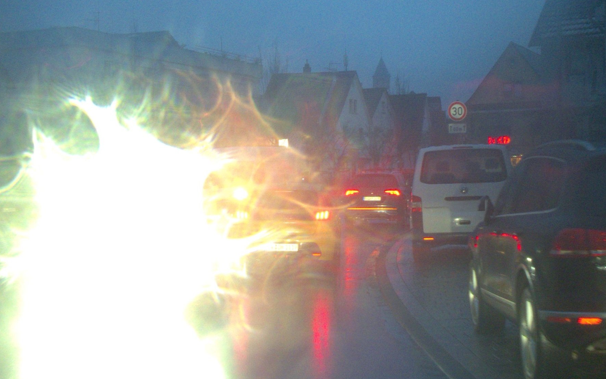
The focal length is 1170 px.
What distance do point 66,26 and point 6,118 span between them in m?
10.2

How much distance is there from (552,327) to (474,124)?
27906 mm

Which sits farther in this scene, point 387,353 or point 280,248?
point 280,248

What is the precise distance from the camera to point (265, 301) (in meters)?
17.5

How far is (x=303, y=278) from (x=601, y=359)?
10343 millimetres

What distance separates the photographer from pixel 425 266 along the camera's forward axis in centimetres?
1932

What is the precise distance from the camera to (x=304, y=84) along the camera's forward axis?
4902 cm

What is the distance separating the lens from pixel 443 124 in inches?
1399

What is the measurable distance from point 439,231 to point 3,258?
847cm

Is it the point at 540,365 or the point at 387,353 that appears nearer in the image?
the point at 540,365

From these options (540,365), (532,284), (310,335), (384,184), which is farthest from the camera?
(384,184)

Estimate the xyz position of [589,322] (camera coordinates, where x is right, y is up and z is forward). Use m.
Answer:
(1.77, -0.82, 7.23)

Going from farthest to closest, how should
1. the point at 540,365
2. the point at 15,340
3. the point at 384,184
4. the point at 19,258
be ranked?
the point at 384,184
the point at 19,258
the point at 15,340
the point at 540,365

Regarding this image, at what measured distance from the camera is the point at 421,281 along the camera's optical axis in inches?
653

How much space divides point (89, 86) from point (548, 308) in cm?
6231

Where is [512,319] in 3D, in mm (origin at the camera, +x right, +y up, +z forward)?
(1913, -1175, 10651)

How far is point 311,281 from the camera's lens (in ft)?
57.4

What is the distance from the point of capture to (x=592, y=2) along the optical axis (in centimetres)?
4709

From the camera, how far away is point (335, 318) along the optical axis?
690 inches

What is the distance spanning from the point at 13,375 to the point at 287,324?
874 cm

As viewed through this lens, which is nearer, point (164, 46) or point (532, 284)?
point (532, 284)

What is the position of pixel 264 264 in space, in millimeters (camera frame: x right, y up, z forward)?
(-576, -1112, 17598)

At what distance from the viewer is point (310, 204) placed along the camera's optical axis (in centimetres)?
1761
